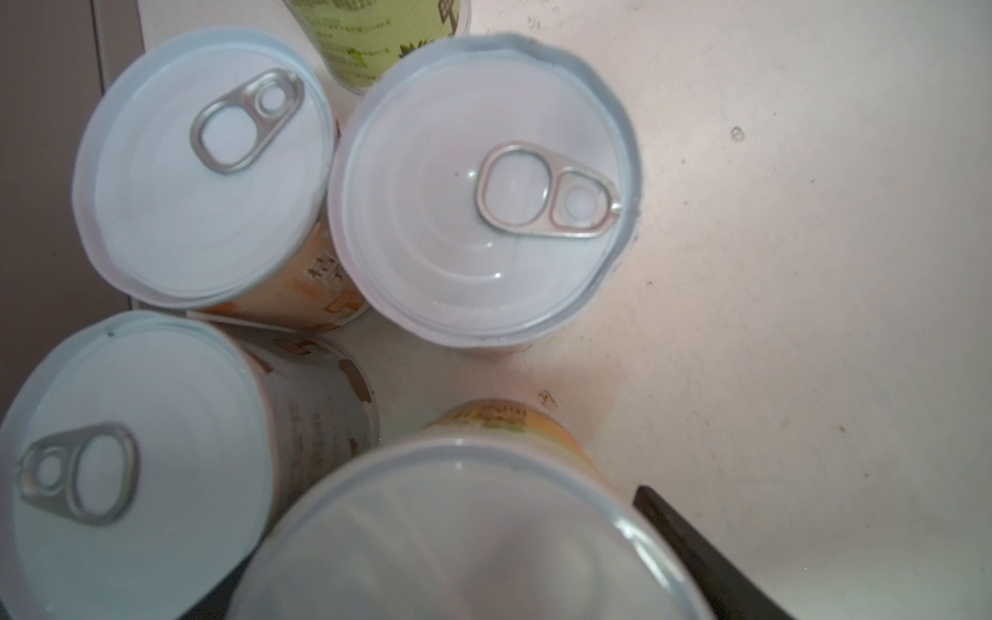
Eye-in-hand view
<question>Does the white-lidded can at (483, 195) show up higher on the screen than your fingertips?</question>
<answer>yes</answer>
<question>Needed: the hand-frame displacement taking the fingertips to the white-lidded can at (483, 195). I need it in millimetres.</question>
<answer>3 millimetres right, 73 millimetres up and 24 millimetres forward</answer>
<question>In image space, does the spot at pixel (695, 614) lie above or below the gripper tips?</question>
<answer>below</answer>
